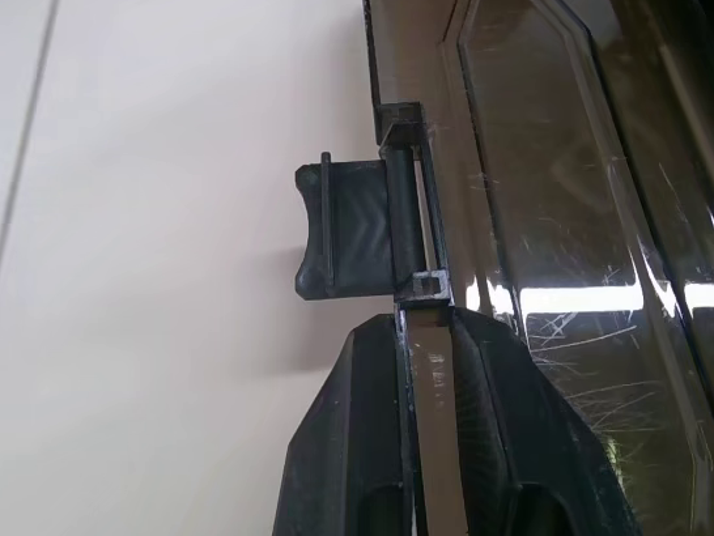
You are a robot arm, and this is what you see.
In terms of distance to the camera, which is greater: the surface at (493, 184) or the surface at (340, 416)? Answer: The surface at (493, 184).
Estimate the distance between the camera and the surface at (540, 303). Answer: 11.1 cm.
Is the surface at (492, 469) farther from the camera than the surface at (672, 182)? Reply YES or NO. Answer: NO.
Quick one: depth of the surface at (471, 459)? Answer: 6.5 cm.
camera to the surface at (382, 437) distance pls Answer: 6.5 cm.
